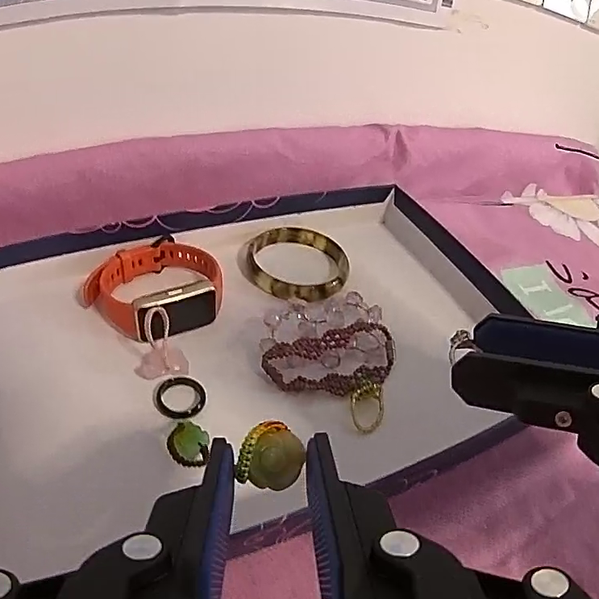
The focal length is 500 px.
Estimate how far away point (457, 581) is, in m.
0.067
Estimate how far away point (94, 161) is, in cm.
30.7
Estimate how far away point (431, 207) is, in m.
0.365
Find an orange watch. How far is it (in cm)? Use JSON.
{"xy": [192, 305], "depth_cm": 24.0}
